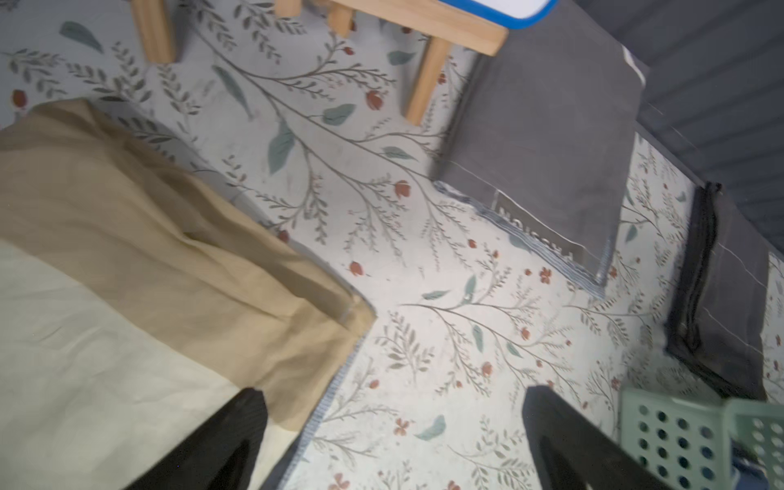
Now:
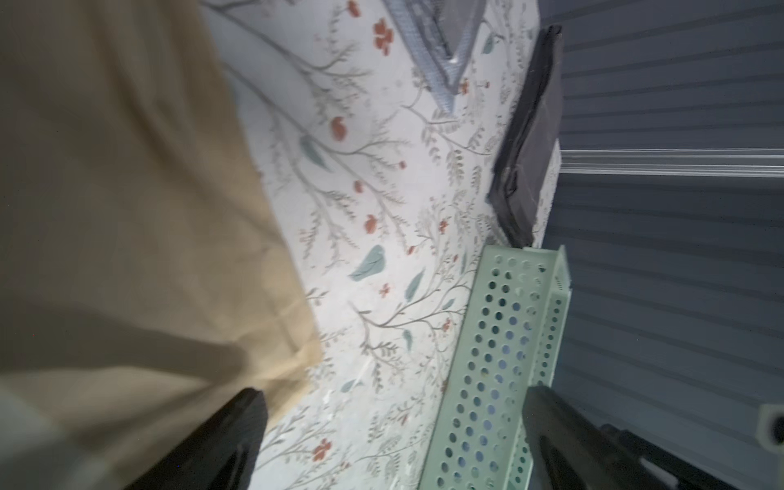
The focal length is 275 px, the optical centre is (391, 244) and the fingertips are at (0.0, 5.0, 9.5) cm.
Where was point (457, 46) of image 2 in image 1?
[602, 252]
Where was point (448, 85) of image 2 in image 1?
[597, 283]
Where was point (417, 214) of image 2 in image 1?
[587, 375]
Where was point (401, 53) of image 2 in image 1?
[558, 277]
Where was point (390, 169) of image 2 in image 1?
[559, 348]
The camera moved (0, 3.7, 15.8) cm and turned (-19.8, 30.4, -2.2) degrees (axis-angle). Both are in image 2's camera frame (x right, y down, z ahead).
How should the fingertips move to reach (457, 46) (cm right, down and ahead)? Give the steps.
Same point in image 1: (602, 252)
Lens distortion: small, but non-square pixels can throw off triangulation
Estimated depth: about 16.8 cm
Right of the camera: about 4.1 cm
Down from the camera: about -11.4 cm
Offset = (right, down, depth) - fingertips = (4.1, -11.4, 16.8) - (0.0, 5.0, 9.5) = (4.1, -16.4, 7.3) cm
Between the fingers? no
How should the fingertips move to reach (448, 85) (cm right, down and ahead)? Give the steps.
Same point in image 1: (597, 283)
Lens distortion: small, but non-square pixels can throw off triangulation
Estimated depth: about 20.1 cm
Right of the camera: about 4.2 cm
Down from the camera: about -10.9 cm
Offset = (right, down, depth) - fingertips = (4.2, -10.9, 20.1) - (0.0, 5.0, 9.5) = (4.2, -15.9, 10.6) cm
Between the fingers? no
